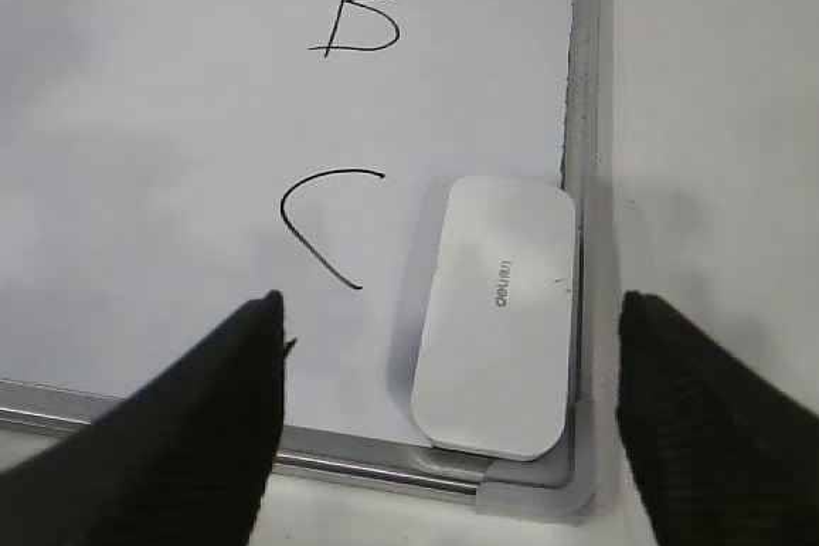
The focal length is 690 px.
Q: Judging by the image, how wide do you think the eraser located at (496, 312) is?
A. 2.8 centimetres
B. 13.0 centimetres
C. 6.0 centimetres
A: C
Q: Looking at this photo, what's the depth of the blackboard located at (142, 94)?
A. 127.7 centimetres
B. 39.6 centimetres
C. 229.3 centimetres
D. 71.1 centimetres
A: B
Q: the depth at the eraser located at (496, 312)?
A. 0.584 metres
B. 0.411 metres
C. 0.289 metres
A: C
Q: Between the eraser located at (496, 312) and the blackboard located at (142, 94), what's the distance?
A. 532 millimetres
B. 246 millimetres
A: B
